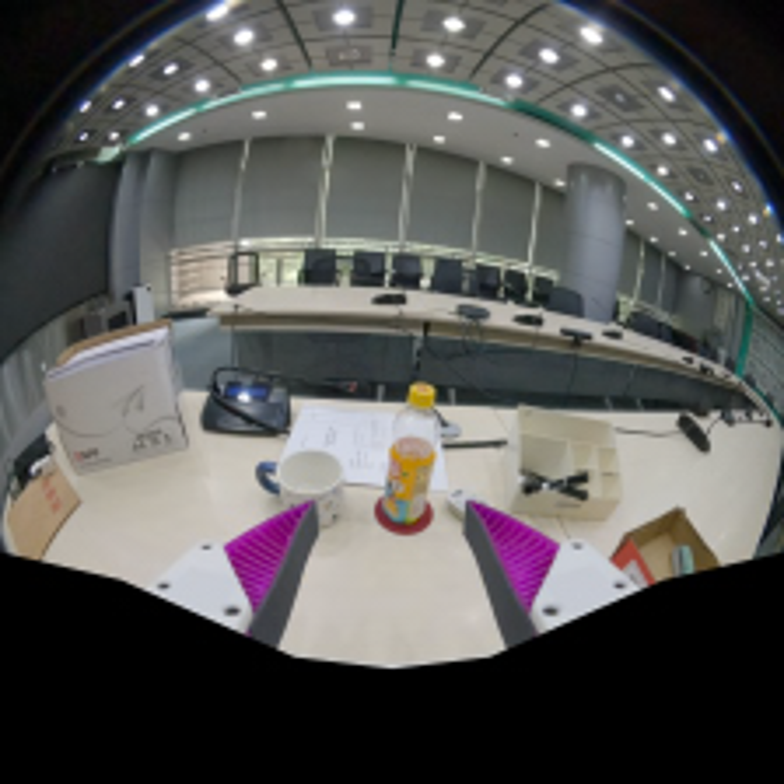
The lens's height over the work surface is thirty-seven centimetres.
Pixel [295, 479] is four centimetres above the work surface.
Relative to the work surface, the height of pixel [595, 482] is seven centimetres.
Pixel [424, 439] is sixteen centimetres above the work surface.
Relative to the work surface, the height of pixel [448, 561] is zero centimetres.
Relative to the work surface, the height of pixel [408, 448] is fifteen centimetres.
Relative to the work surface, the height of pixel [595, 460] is eight centimetres.
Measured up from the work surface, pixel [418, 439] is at sixteen centimetres.
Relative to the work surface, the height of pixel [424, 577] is zero centimetres.
